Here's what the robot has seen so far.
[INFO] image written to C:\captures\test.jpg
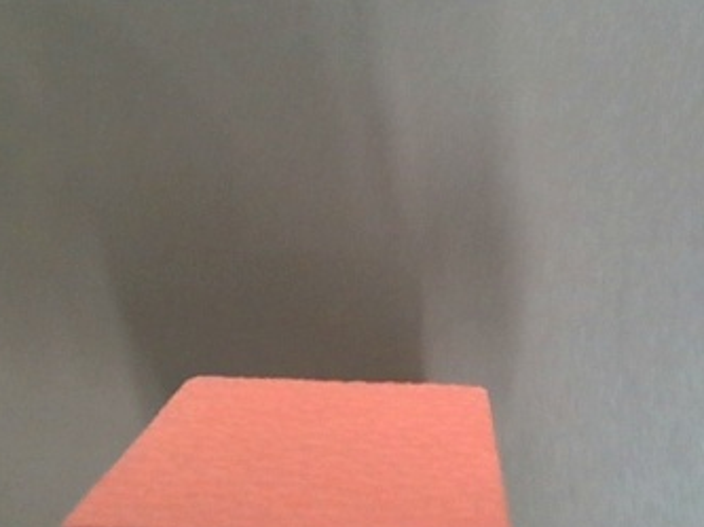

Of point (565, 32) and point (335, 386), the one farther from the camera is point (565, 32).
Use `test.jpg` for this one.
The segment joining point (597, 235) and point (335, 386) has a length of 76 millimetres.
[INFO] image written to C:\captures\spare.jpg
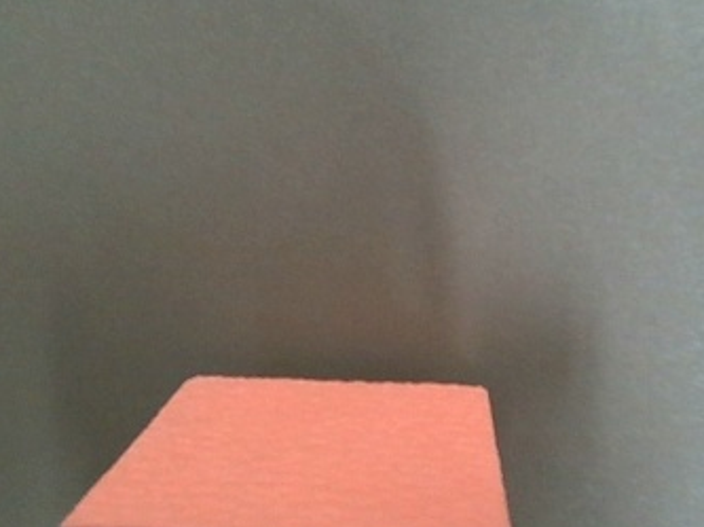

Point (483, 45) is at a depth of 154 millimetres.
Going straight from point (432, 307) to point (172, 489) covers 67 millimetres.
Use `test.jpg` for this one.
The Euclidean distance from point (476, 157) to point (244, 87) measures 58 millimetres.
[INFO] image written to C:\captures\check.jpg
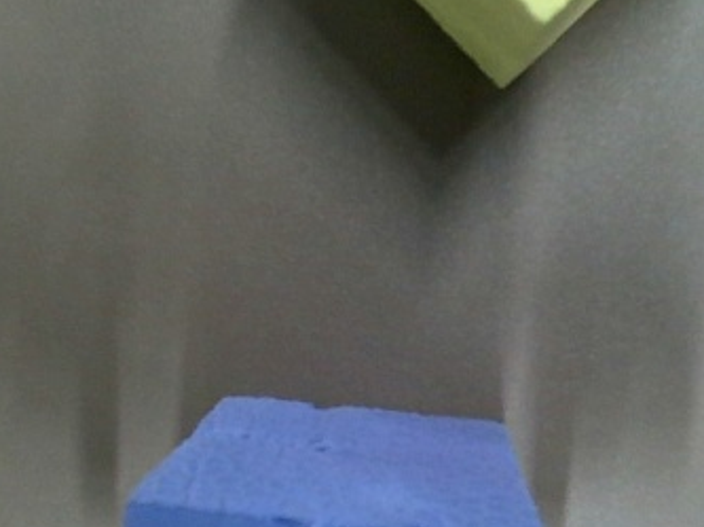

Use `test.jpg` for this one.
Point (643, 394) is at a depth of 192 millimetres.
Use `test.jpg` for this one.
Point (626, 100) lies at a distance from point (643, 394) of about 69 millimetres.
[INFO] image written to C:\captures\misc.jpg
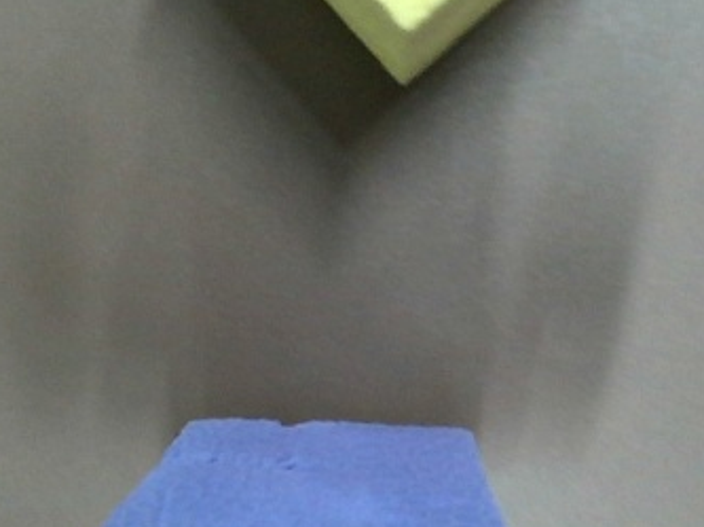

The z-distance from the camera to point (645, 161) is 169 millimetres.
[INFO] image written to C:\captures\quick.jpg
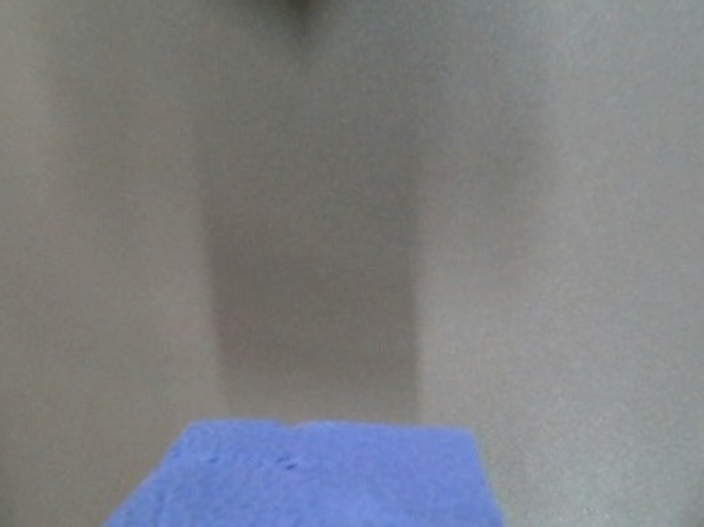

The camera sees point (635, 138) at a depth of 236 millimetres.
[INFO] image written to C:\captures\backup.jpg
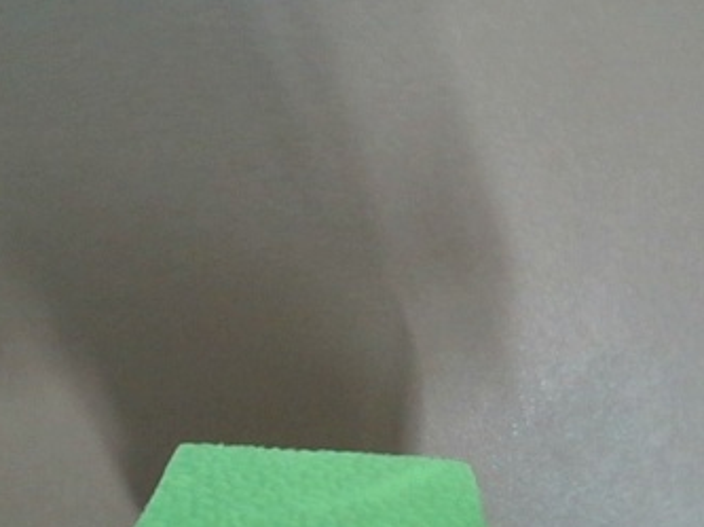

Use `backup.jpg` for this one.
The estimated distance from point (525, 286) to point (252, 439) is 76 millimetres.
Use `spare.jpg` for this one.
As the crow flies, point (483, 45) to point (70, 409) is 116 millimetres.
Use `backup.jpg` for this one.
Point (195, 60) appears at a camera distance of 186 millimetres.
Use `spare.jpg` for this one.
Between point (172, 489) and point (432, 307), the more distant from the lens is point (432, 307).
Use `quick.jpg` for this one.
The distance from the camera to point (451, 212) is 246 millimetres.
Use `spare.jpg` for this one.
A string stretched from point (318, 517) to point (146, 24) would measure 106 millimetres.
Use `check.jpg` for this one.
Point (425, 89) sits 162 millimetres from the camera.
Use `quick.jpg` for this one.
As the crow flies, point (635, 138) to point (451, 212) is 57 millimetres.
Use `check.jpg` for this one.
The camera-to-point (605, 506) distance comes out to 164 millimetres.
